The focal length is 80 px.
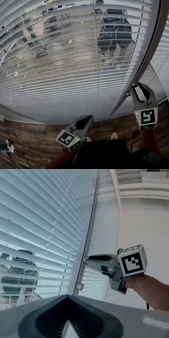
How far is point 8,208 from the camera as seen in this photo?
0.106m

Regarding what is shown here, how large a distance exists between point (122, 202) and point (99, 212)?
1.700 metres

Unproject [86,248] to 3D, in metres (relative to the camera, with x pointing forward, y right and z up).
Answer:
(0.361, 0.009, 0.023)

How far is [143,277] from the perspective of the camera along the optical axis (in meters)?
0.238

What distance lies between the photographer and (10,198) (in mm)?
106

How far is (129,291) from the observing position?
120.2cm

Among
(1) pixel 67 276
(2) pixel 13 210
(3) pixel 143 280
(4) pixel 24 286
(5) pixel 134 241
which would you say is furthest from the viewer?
(5) pixel 134 241

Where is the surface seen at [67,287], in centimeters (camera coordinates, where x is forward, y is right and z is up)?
(30.3, -6.2, -12.9)

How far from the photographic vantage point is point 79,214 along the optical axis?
0.328 m

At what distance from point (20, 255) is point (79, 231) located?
243 millimetres

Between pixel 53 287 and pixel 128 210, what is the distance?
6.722 ft

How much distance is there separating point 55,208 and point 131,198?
7.546 feet

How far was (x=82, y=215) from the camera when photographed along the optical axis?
346 mm

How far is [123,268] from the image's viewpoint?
233 mm

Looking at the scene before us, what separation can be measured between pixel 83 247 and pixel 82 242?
0.022 m

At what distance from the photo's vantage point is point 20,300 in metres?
0.148

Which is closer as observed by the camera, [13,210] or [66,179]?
[13,210]

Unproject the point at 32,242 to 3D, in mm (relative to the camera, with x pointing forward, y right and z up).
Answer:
(170, -117, 26)

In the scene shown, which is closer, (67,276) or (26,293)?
(26,293)

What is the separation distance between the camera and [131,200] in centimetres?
174.7

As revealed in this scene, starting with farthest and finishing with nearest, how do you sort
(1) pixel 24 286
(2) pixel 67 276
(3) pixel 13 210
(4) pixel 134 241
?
(4) pixel 134 241 → (2) pixel 67 276 → (1) pixel 24 286 → (3) pixel 13 210

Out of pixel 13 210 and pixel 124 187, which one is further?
pixel 124 187

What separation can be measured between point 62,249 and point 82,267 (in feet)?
0.400
